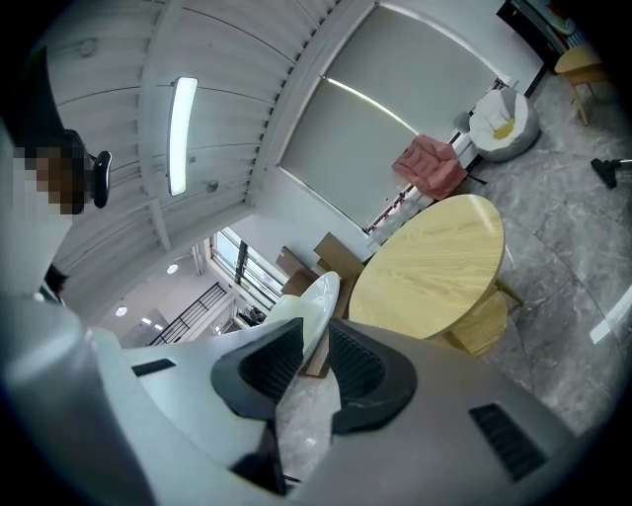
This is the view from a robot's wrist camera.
[request] I want to know how far the surface at 323,169 is from the camera. Report lengths in metres. No need to be exact.
[reply] 2.3 m
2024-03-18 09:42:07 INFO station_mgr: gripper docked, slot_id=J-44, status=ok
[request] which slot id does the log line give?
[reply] the slot id is J-44.
[request] Identify whichever of the surface at 434,181 and the surface at 198,169 lies farther from the camera.
[reply] the surface at 198,169
[request] If you measured from the camera, would the surface at 232,136 or the surface at 363,233 be closer?
[reply] the surface at 232,136
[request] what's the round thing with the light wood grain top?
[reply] it's a round wooden table.
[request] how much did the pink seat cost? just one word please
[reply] unknown
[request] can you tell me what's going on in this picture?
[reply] it's a tilted fisheye view of a room with a wooden table, some seats, covered windows and a grey marbled floor, with a black gripper in the foreground.
[request] How far into the scene is the large pale blind @ 395,128, counting from the camera (metres)? No need to be exact.
[reply] 1.5 m
